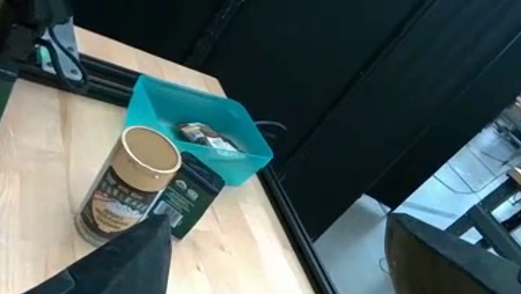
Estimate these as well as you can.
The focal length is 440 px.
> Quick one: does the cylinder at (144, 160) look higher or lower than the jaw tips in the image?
Higher
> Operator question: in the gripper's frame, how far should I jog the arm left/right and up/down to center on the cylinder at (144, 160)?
Left 94 millimeters / down 86 millimeters
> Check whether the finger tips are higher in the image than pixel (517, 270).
Yes
